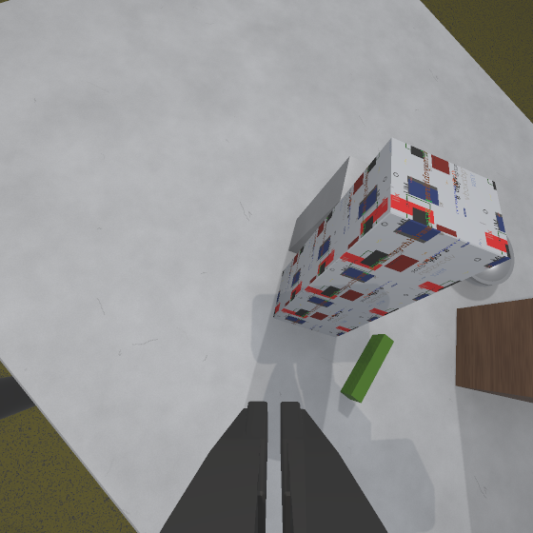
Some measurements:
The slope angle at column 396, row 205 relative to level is 11 degrees.
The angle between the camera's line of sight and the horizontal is 70 degrees.
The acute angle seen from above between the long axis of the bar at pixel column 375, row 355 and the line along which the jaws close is 54 degrees.
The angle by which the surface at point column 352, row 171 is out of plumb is 89 degrees.
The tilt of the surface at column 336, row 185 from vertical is 0 degrees.
